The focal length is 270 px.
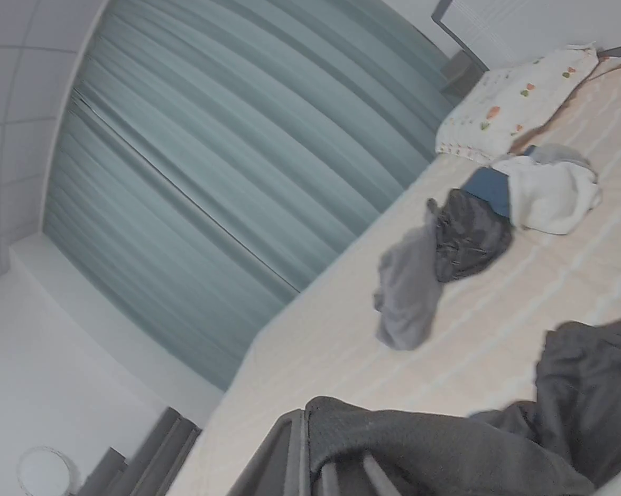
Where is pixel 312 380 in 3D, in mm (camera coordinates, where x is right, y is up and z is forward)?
(5, -338, 653)

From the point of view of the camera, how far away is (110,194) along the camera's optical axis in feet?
6.351

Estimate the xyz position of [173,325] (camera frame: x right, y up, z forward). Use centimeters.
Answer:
(-129.4, -72.2, 233.9)

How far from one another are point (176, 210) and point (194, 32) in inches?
47.99

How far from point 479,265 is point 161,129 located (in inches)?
78.31

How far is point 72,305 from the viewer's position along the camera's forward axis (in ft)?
7.015

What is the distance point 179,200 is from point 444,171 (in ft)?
5.498

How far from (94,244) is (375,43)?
109.60 inches

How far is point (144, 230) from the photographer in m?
1.991

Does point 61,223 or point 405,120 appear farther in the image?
point 61,223

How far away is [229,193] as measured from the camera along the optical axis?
5.707 ft

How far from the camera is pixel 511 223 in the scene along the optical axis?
420 mm

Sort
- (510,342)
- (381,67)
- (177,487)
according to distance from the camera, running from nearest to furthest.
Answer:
(510,342)
(177,487)
(381,67)

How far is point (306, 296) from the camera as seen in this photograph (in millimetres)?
1401

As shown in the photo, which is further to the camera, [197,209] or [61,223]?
[61,223]

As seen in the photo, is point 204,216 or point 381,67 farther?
point 204,216

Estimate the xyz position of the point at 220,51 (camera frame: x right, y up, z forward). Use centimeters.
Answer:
(-53.3, 120.1, 142.4)

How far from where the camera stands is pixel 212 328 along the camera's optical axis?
222.7 centimetres

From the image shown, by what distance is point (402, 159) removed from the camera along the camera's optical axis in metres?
1.471

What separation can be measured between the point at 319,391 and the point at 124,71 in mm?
2330

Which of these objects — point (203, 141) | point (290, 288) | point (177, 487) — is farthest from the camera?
point (290, 288)

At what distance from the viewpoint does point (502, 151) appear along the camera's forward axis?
1.855 feet

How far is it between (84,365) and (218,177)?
2341mm
